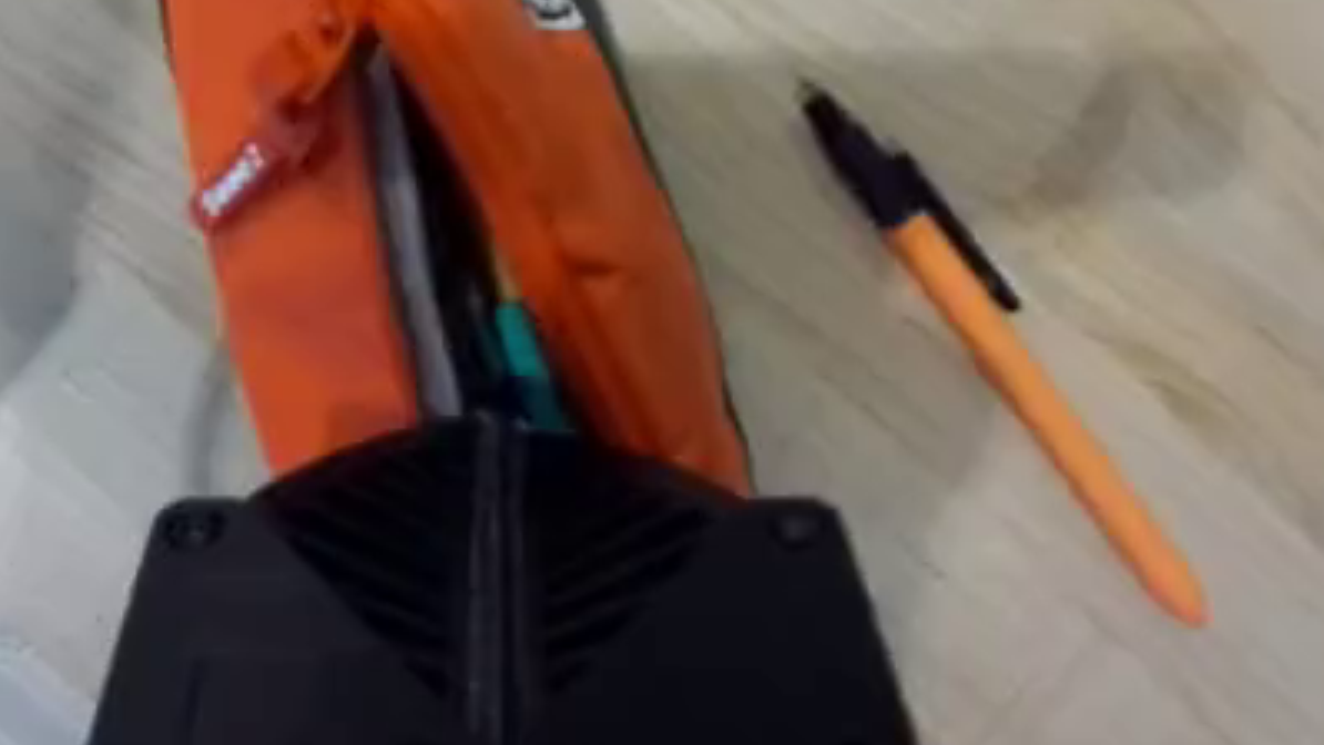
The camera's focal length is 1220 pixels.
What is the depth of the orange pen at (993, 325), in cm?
27.6
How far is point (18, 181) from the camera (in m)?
0.29
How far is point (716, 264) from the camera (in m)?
0.28
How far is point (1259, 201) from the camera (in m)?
0.26
